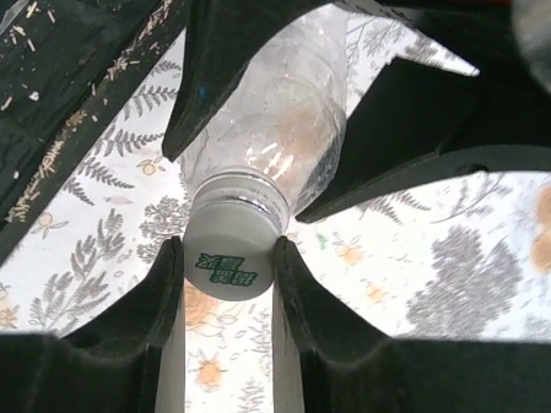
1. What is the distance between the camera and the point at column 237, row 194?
~5.6 inches
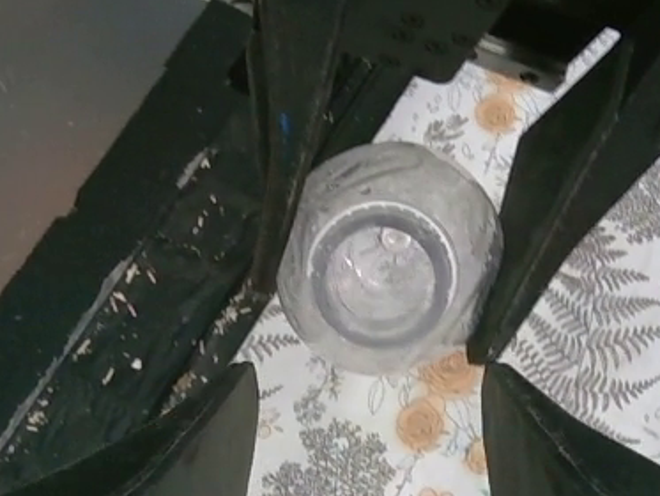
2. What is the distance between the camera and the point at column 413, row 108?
~18.6 inches
